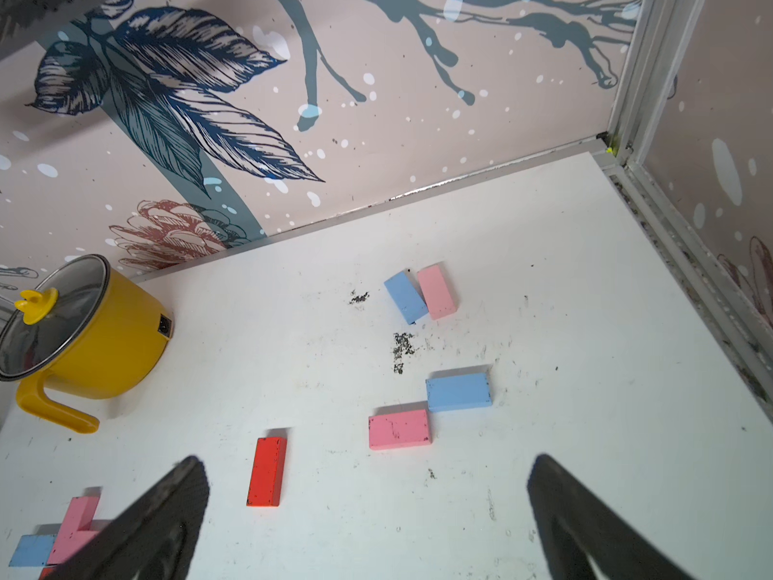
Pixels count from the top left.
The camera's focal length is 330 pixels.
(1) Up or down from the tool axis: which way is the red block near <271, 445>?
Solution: down
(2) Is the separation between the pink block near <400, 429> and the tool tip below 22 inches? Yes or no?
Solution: Yes
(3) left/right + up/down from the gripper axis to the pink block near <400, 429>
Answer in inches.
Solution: right: 1.2, down: 6.8
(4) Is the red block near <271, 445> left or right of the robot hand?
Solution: left
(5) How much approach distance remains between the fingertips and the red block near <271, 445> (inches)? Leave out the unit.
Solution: 7.1
